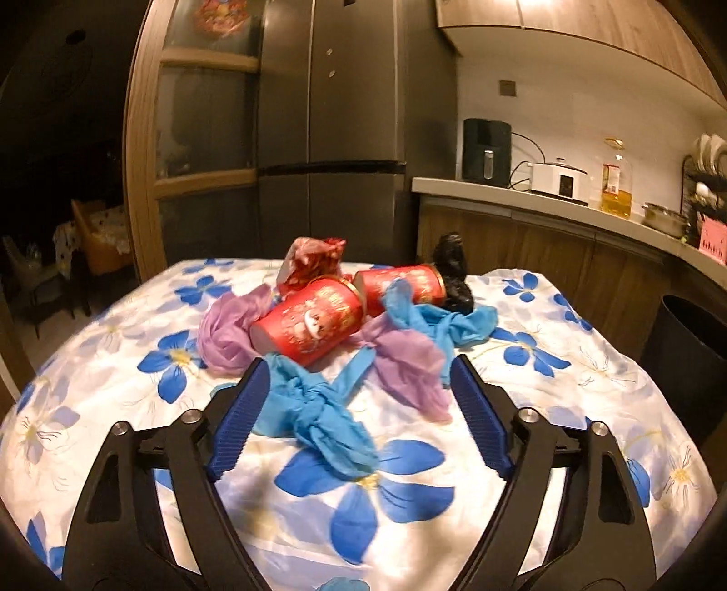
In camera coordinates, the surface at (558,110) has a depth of 85.6 cm.
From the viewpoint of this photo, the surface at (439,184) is 83.0 cm away.
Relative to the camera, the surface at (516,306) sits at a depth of 38.4 cm.
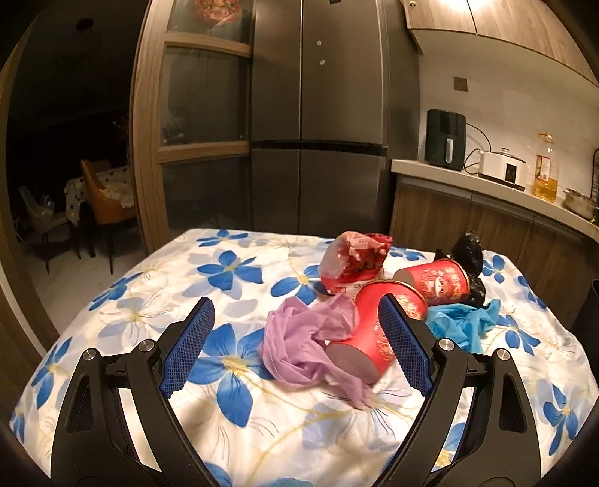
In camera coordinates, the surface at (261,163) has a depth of 109.9 cm.
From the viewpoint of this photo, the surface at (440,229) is 76.1 cm away.
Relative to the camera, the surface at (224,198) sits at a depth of 120.4 cm.
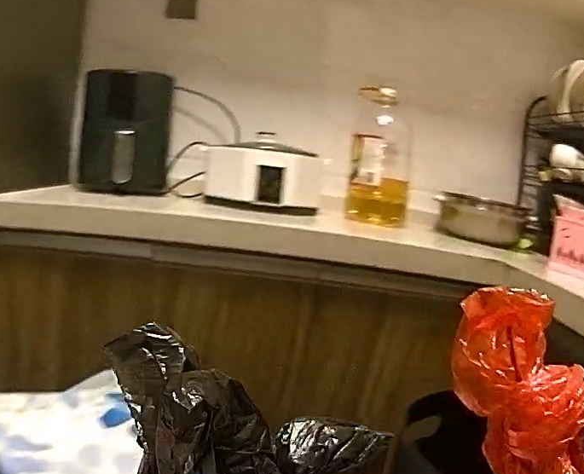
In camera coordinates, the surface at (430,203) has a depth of 147.4 cm.
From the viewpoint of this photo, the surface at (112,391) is 53.0 cm away.
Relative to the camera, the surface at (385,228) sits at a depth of 110.9 cm.
